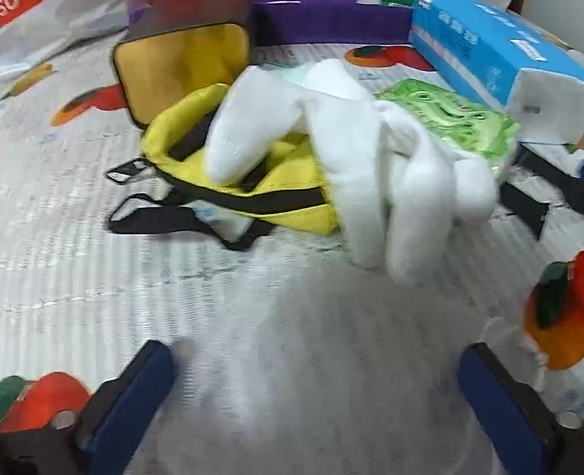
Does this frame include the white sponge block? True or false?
False.
Depth to the fruit-print desk cover at column 38, row 273, please. Report lengths in cm. Tell me briefly. Don't guess: give 'not visible' if it isn't shown.
13.6 cm from the camera.
